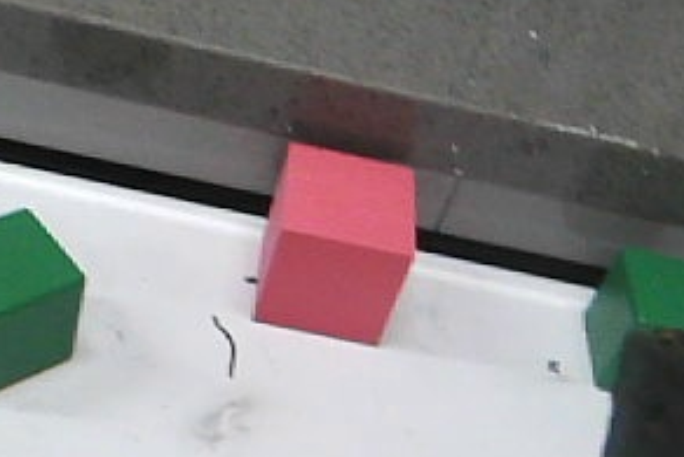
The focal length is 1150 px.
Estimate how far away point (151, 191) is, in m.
0.577
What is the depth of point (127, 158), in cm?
56.5
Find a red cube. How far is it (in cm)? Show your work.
Pixel: (340, 233)
Edges: (321, 334), (357, 157)
Size in the image = sqrt((357 - 321)^2 + (334 - 157)^2) = 181 px
Physical size: about 8.1 cm
Distance = focal length * physical size / size in the image = 1150 * 8.1 / 181 = 51.5 cm
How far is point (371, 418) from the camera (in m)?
0.489
